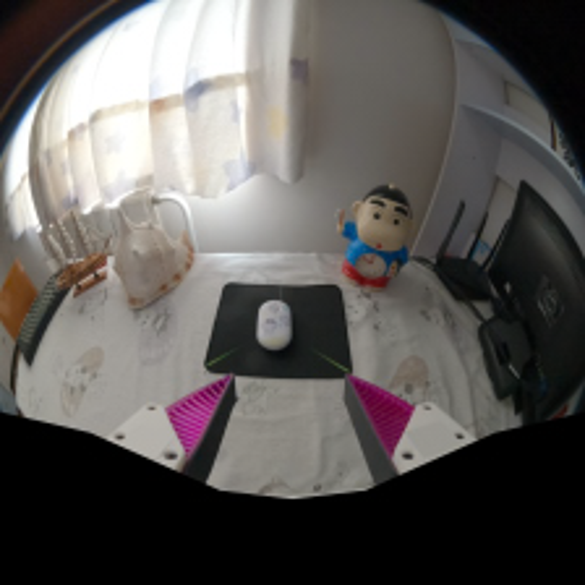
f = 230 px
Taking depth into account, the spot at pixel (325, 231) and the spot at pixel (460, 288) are 50 centimetres apart.
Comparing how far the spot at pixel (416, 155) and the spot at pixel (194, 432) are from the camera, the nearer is the spot at pixel (194, 432).
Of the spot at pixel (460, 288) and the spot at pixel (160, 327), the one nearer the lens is the spot at pixel (160, 327).
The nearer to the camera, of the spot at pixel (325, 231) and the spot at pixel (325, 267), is the spot at pixel (325, 267).
